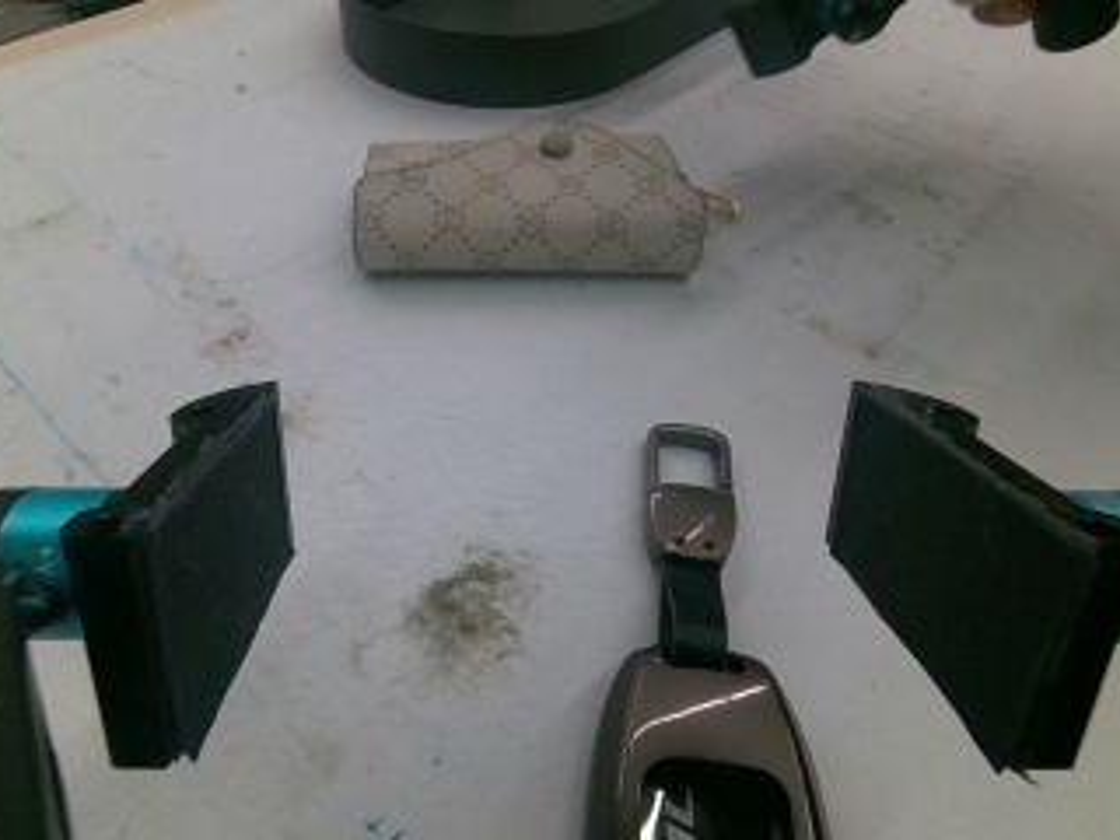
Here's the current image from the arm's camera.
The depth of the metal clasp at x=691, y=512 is 180 mm.
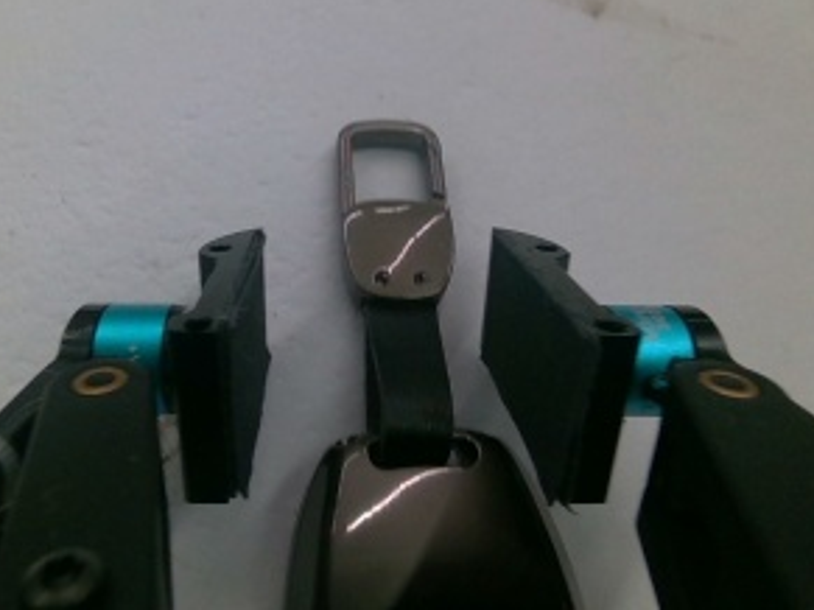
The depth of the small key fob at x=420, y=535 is 82 mm.
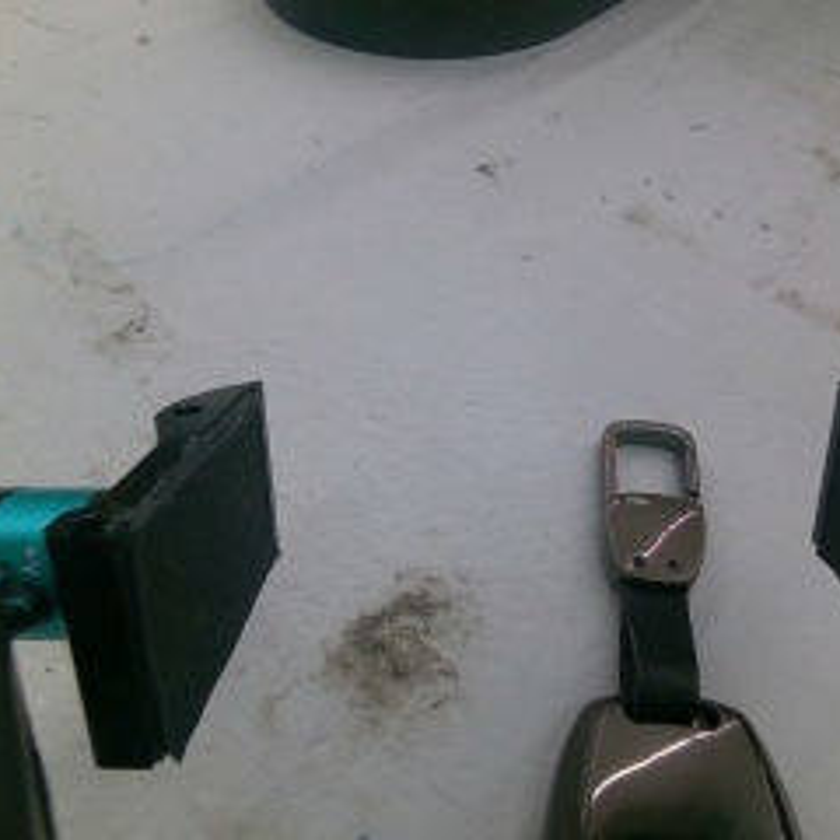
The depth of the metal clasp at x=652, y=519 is 159 mm.
